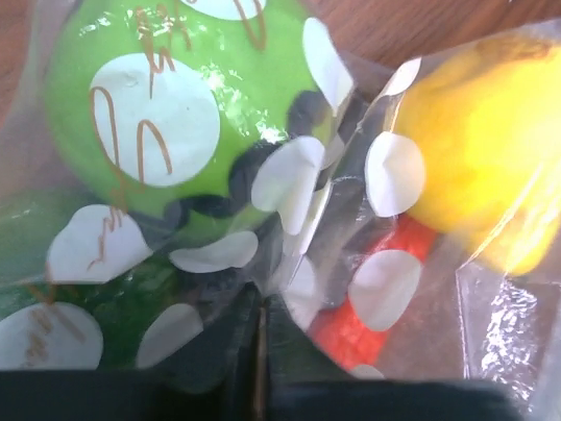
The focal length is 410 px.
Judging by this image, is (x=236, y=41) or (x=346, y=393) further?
(x=236, y=41)

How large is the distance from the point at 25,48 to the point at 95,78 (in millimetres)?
83

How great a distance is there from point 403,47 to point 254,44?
0.107m

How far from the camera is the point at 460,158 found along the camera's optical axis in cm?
13.6

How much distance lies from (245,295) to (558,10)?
211mm

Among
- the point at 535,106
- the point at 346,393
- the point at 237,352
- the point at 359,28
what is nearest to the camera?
the point at 346,393

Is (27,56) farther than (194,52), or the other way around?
(27,56)

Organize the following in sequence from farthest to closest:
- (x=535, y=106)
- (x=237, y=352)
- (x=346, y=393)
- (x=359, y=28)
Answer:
(x=359, y=28), (x=535, y=106), (x=237, y=352), (x=346, y=393)

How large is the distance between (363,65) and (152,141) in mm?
120

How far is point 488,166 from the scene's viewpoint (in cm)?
13.5

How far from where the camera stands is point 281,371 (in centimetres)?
7.4

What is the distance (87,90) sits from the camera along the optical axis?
0.308ft

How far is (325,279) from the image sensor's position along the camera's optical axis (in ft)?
0.463

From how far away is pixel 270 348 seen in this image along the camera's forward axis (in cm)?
8.7

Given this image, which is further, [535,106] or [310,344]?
[535,106]

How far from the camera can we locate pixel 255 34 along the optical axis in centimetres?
10.6

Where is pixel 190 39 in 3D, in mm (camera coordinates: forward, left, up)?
(99, 22, 41)

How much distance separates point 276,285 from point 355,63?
109 millimetres

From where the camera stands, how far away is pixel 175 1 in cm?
9.9

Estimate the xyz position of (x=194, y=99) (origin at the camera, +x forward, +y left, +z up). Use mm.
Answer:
(100, 21, 27)

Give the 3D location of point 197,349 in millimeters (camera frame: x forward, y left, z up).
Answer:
(86, 18, -30)

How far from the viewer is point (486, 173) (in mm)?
136

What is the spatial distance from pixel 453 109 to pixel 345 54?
0.063m
